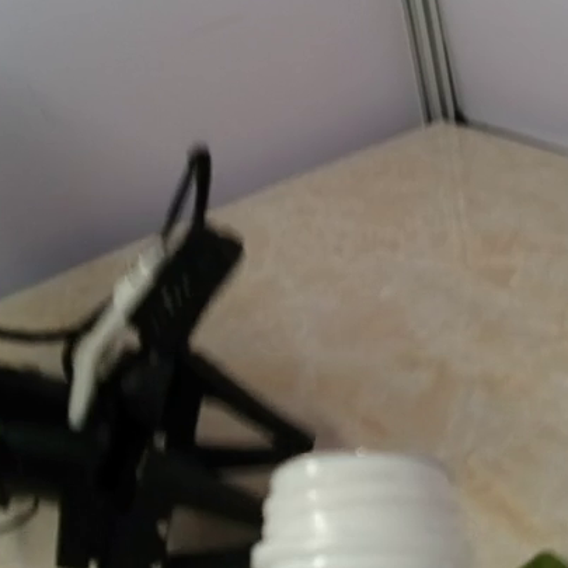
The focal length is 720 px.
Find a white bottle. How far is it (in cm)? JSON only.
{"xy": [358, 525], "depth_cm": 8.1}
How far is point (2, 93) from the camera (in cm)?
64.5
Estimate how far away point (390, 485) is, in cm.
8.4
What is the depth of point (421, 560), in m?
0.08
